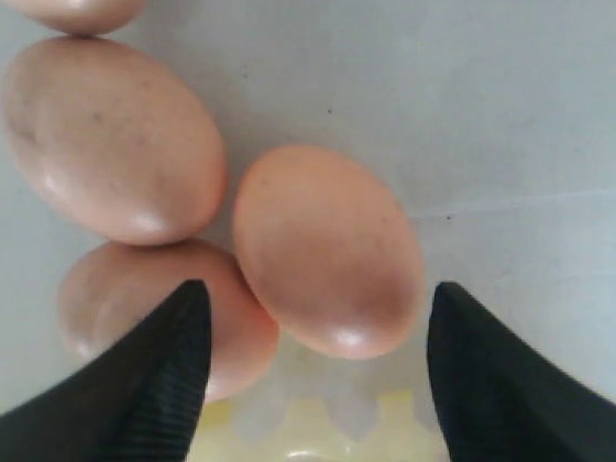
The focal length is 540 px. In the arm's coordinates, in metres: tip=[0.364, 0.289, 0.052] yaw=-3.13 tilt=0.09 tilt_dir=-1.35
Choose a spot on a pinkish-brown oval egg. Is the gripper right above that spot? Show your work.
Pinkish-brown oval egg: at (119, 283)
Spot straight below the gripper: (323, 311)
Error right in the picture ≈ -0.049 m
Error up in the picture ≈ 0.003 m
Picture right, in the arm's axes = (cos(yaw), sin(yaw)) = (cos(-3.13), sin(-3.13)) = (-1.000, -0.012)
Picture up, in the arm's axes = (-sin(yaw), cos(yaw)) = (0.012, -1.000)
Move = error right × picture right + error up × picture up = -0.049 × (-1.000, -0.012) + 0.003 × (0.012, -1.000) = (0.049, -0.002) m
New position = tip + move = (0.364, 0.289) + (0.049, -0.002) = (0.413, 0.287) m
Length of the move = √(0.049² + (-0.002)²) = 0.049 m
Lined up (within 0.02 m)? 0.049 ≥ 0.02, so no
